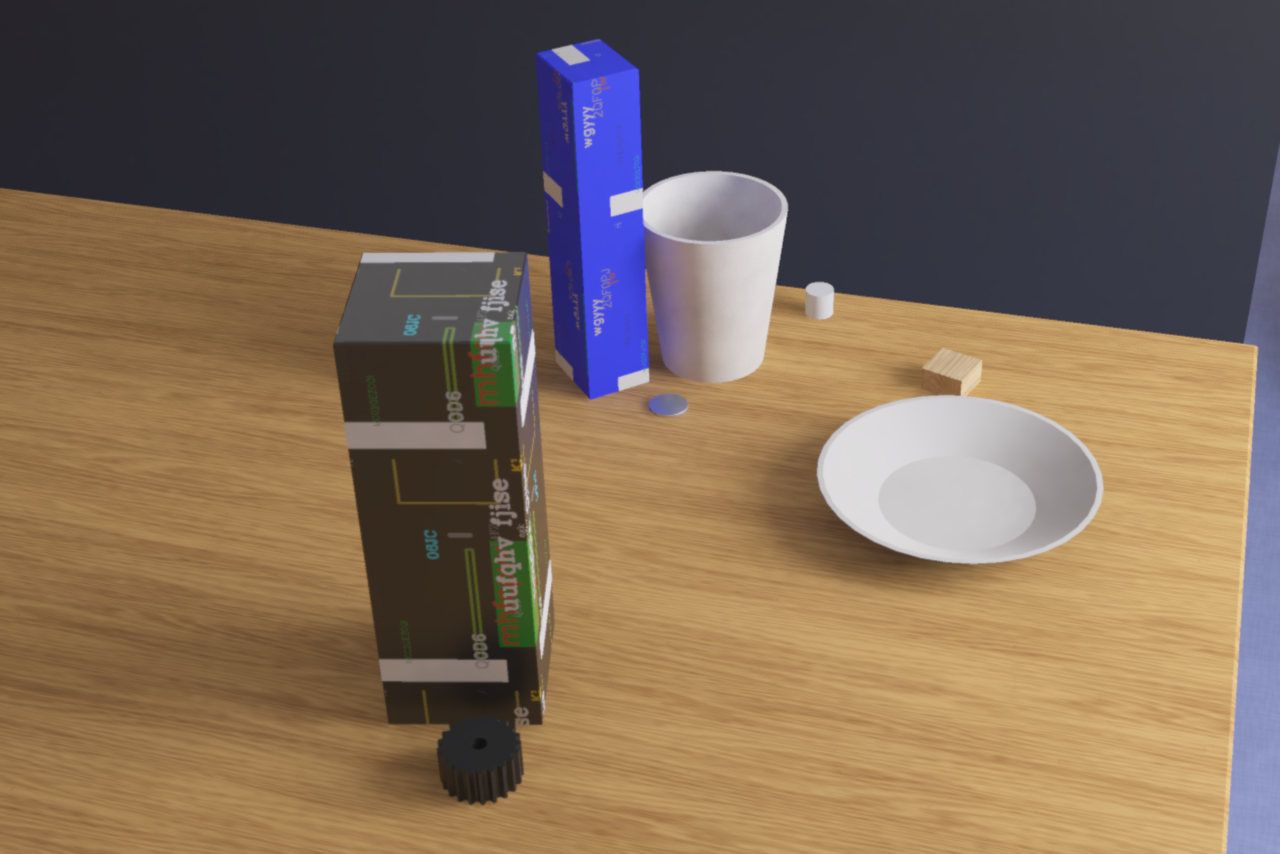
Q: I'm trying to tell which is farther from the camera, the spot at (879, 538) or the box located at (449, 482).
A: spot at (879, 538)
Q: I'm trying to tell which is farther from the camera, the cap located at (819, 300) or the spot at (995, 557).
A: cap located at (819, 300)
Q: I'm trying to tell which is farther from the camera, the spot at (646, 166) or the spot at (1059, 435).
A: spot at (646, 166)
